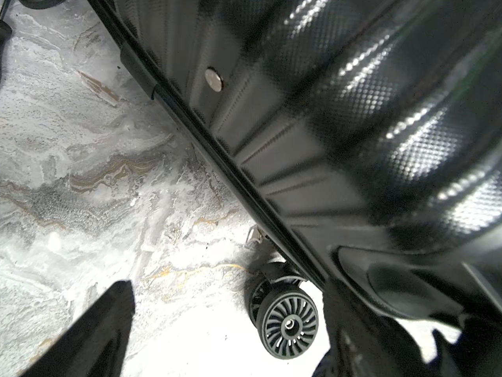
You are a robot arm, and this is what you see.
- Tell me if the caster wheel at pixel (287, 313) would slide into a 3 cm opening without touching the sides. Format: JSON
- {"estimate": false}
